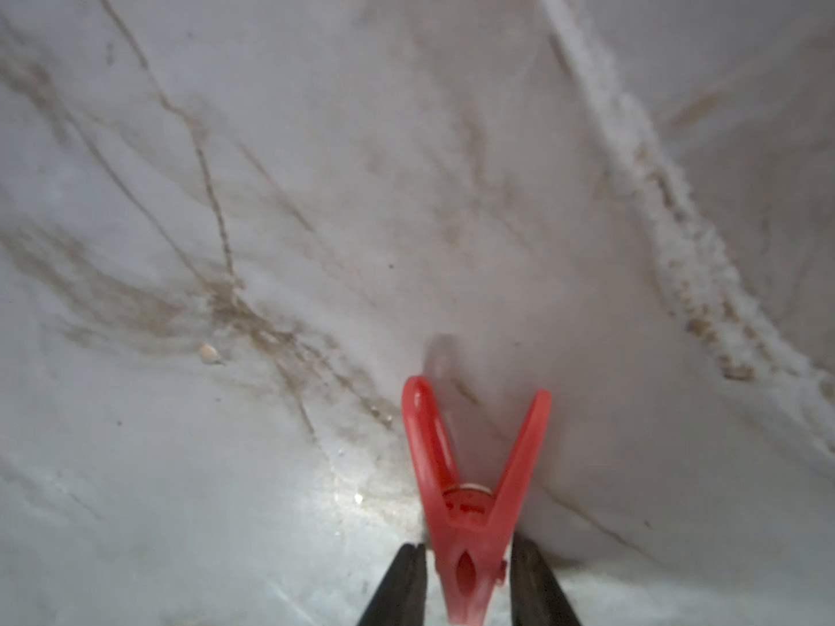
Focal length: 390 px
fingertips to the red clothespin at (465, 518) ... 21 millimetres
